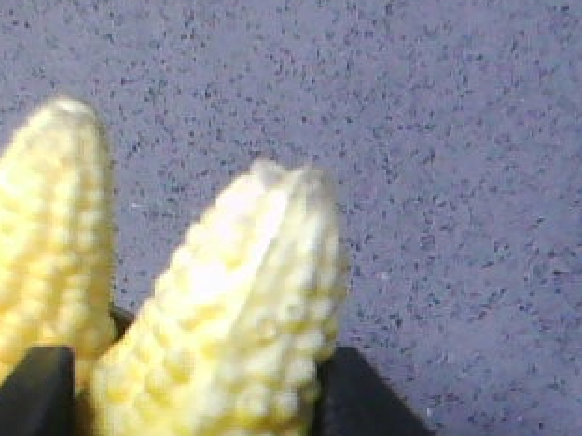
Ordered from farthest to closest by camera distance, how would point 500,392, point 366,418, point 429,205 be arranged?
point 429,205 → point 500,392 → point 366,418

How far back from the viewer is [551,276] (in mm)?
339

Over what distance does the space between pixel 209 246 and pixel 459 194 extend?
0.818 feet

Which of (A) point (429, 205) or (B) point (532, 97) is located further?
(B) point (532, 97)

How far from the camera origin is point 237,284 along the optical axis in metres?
0.116

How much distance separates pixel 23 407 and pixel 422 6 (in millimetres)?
341

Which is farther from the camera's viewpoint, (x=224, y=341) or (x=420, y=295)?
(x=420, y=295)

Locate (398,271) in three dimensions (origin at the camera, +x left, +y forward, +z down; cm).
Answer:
(-3.8, 34.1, 1.9)

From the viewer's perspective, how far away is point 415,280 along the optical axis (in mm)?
339

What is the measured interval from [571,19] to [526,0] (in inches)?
0.78

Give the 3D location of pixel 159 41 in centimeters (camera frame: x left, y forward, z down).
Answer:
(5.7, 40.3, -7.8)

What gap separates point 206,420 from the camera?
4.43 inches

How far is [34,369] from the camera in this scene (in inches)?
4.15

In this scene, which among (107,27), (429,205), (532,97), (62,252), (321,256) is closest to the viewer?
(321,256)

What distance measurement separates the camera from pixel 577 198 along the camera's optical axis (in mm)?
356

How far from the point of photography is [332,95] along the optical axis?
0.383 m

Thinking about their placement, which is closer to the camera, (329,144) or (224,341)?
(224,341)

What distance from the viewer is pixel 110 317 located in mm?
161

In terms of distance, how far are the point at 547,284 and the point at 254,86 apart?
139mm

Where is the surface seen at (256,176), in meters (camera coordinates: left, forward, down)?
(0.004, 0.121, -0.005)

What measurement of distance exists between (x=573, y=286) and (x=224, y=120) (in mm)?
146

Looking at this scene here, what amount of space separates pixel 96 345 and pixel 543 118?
10.33 inches

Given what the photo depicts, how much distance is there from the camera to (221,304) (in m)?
0.116
